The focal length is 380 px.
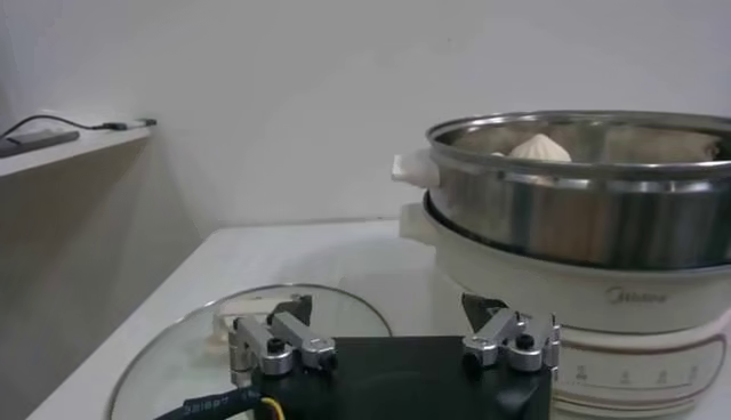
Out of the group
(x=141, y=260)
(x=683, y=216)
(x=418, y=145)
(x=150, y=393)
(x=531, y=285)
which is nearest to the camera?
(x=683, y=216)

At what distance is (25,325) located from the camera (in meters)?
0.879

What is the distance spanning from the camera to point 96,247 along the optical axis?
79.7 cm

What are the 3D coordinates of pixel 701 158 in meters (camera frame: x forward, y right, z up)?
(0.372, 0.334, 0.056)

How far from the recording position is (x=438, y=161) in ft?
1.125

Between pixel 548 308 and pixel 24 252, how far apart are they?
3.360ft

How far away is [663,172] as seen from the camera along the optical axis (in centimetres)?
22.6

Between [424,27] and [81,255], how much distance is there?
2.756ft

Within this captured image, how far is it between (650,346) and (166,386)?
1.413ft

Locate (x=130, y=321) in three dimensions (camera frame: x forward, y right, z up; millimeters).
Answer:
(485, -311, -140)

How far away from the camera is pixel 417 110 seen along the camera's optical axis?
0.683 meters

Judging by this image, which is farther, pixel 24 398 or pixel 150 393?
pixel 24 398

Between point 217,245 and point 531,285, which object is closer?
point 531,285

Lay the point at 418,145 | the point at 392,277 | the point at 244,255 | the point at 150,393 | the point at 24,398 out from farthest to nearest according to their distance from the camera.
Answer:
the point at 24,398 → the point at 418,145 → the point at 244,255 → the point at 392,277 → the point at 150,393

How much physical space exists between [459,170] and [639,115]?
275 millimetres

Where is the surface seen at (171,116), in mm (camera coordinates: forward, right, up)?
(700, -371, 181)

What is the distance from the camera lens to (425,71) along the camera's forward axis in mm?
657

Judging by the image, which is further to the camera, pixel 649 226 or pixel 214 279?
pixel 214 279

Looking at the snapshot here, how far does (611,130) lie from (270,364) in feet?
1.535

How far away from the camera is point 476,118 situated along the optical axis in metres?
0.466

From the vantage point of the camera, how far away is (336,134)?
2.310 ft

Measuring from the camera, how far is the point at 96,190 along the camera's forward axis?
0.752 meters

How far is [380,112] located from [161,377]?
52.2 centimetres
